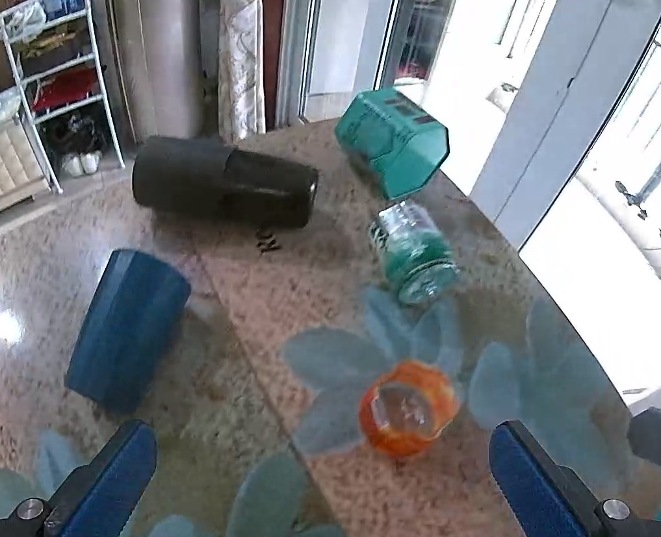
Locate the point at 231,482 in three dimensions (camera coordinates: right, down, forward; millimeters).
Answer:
(-75, 157, 259)

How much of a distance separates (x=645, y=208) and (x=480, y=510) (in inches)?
91.06

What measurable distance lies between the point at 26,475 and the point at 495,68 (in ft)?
8.871

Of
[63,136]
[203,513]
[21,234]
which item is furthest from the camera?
[63,136]

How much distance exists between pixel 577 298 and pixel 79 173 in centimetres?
216.8

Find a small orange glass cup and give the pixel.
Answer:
[405, 409]

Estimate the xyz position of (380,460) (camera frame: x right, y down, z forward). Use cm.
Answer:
(3.9, 14.9, 28.4)

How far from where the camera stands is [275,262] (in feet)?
1.253

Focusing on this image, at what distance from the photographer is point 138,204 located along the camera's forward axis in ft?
1.209

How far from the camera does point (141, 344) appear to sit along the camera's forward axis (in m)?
0.267

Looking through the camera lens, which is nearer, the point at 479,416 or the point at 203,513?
the point at 203,513

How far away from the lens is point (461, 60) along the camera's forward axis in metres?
1.882

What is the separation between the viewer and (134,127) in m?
1.489

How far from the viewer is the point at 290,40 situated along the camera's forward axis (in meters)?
1.412

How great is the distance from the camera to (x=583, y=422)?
1.048 feet

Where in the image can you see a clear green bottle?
(412, 255)

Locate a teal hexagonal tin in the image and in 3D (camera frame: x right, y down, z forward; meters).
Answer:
(392, 141), at (0.063, -0.130, 0.390)

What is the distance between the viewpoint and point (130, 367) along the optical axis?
0.258m

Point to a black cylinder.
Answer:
(223, 182)

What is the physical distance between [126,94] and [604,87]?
1596 millimetres

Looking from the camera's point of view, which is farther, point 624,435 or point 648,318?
point 648,318

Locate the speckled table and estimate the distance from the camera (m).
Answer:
(402, 528), 0.252 m

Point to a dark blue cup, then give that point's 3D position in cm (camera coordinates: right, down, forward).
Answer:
[129,330], at (-14.6, 4.2, 26.1)
